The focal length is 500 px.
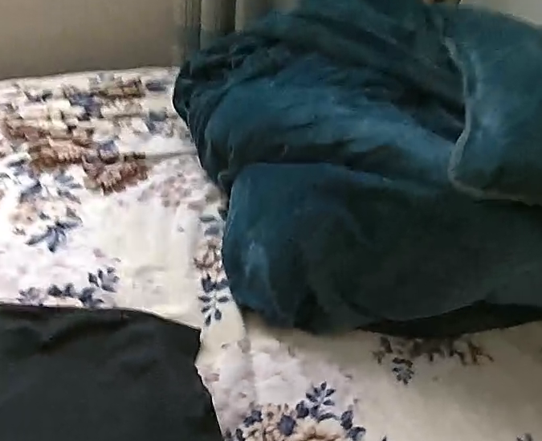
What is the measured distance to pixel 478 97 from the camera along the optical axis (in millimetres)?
642

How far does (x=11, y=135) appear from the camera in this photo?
982 millimetres

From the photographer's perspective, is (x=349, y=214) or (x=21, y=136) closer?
(x=349, y=214)

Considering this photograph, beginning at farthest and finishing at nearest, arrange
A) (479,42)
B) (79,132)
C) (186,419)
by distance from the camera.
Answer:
1. (79,132)
2. (479,42)
3. (186,419)

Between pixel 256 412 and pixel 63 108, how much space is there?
2.882ft

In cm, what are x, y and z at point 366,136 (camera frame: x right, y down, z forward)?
(12.5, -11.2, 63.8)

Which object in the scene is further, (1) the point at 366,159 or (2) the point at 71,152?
(2) the point at 71,152

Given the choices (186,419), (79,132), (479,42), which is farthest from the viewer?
(79,132)

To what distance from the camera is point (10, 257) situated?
69.1cm

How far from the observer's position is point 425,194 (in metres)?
0.59

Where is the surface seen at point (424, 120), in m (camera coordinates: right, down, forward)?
(0.222, -0.151, 0.687)

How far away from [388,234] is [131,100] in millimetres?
782

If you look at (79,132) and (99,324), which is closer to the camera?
(99,324)

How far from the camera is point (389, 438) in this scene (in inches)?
21.40

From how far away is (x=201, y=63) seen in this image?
98.6 cm

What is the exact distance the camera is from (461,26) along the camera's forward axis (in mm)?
787

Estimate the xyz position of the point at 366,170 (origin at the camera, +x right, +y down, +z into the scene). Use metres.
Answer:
(0.122, -0.066, 0.626)

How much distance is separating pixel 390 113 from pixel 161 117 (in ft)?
1.86

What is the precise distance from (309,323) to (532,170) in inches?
13.96

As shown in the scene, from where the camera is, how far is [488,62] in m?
0.67

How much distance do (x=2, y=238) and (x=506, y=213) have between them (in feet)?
2.46

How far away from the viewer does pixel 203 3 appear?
1.44m

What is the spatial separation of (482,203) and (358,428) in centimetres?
32.0
